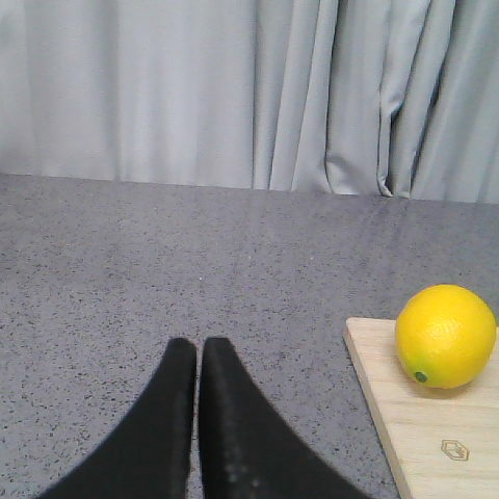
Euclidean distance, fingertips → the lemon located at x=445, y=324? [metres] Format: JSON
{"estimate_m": 0.296}

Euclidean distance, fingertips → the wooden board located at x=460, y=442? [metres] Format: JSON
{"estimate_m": 0.295}

